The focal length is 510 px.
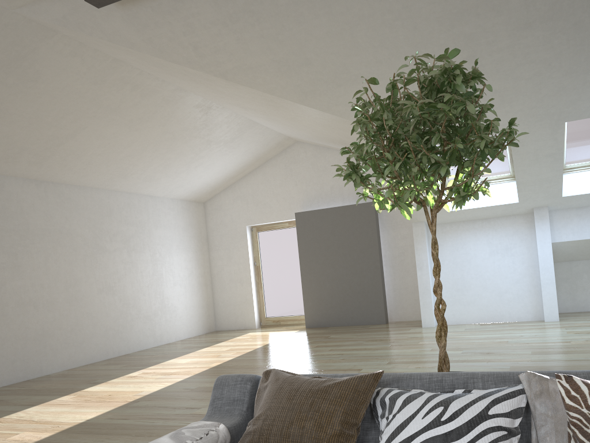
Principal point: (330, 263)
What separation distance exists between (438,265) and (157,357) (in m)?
6.49

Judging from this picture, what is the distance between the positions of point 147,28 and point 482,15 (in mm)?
3010

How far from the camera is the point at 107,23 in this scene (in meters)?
4.68

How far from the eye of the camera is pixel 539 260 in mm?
7675

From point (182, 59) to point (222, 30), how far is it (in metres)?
0.61

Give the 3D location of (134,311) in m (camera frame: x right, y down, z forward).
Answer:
(-3.39, 0.82, 8.85)

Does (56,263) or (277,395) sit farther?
(56,263)

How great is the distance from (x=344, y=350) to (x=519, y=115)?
11.8 ft

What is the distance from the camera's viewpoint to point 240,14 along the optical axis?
4.51m

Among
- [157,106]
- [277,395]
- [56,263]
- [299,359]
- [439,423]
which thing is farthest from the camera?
[56,263]

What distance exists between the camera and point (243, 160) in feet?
32.4

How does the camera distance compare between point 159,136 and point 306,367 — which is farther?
point 159,136

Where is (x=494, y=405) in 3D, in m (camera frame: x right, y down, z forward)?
(0.53, 0.46, 1.64)

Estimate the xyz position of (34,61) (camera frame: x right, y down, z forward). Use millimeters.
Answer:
(-3043, -2079, 5255)

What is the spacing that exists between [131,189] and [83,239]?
137 centimetres

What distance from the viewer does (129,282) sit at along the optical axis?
8792mm

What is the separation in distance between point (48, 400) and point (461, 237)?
20.1ft

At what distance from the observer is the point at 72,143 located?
6.88m

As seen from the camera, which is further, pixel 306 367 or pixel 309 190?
pixel 309 190

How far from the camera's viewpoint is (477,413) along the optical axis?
162 centimetres

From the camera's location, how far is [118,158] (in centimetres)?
777

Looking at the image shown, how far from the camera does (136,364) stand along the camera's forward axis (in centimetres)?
733

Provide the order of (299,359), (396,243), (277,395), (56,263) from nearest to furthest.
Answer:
(277,395) < (299,359) < (56,263) < (396,243)
